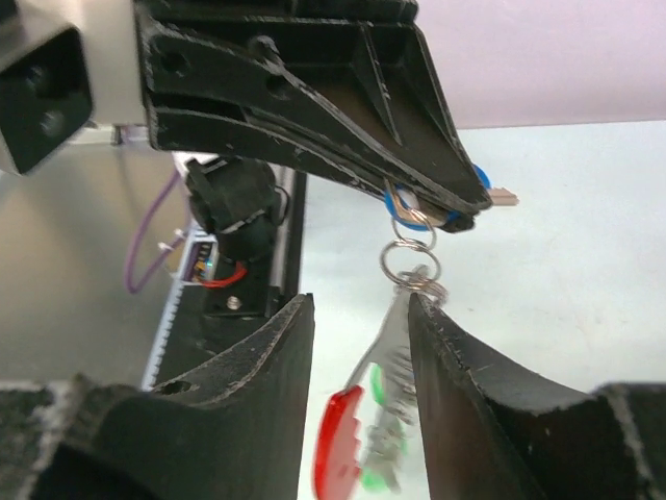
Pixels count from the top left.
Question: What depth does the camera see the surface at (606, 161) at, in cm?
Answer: 61.7 cm

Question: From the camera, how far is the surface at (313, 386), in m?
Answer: 0.448 m

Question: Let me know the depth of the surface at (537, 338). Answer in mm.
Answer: 455 mm

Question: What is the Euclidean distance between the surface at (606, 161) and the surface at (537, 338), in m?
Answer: 0.327 m

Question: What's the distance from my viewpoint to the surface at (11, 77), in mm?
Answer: 141 mm

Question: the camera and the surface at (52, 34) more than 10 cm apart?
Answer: yes

